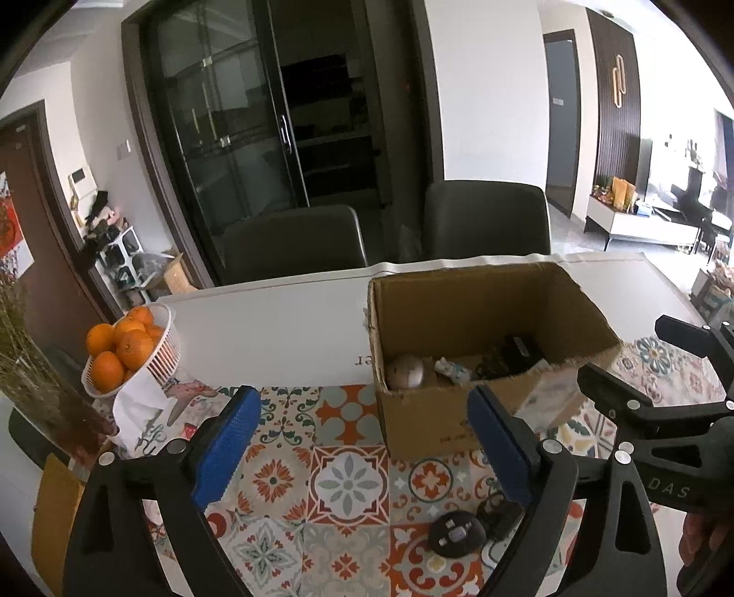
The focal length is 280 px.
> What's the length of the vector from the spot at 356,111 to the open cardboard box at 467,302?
roughly 214.2cm
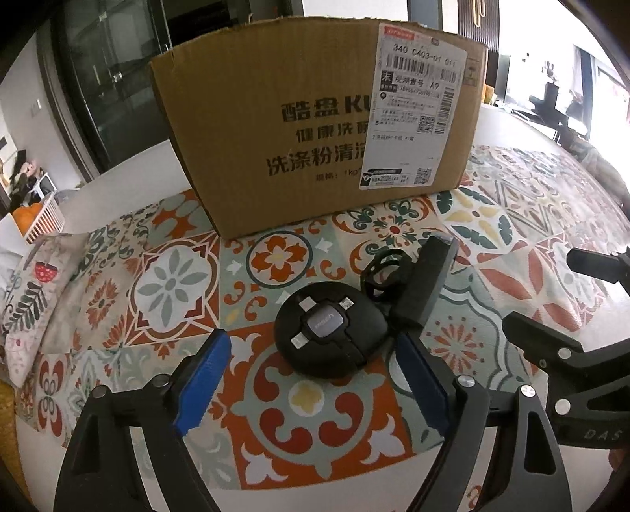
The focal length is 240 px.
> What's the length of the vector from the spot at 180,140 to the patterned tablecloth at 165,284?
roughly 11.7cm
